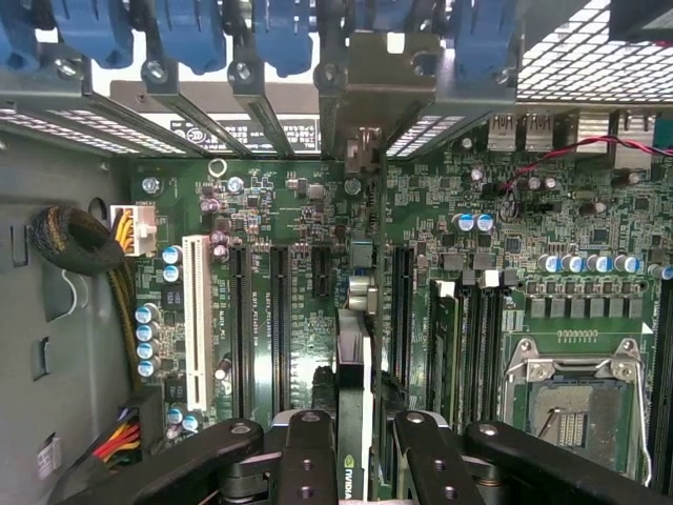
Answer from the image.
**Question:** So how far away from us is the bare CPU socket near (574, 406) in this picture?
**Answer:** The camera is 221 millimeters from the bare CPU socket near (574, 406).

**Question:** please estimate depth for the motherboard near (317, 210)
**Answer:** 208 millimeters, roughly.

**Question:** What's the depth of the surface at (270, 227) in this frame?
**Answer:** The depth is 208 millimeters.

**Question:** The surface at (190, 99) and the surface at (303, 123): which is further from the camera?
**Answer:** That's the surface at (303, 123).

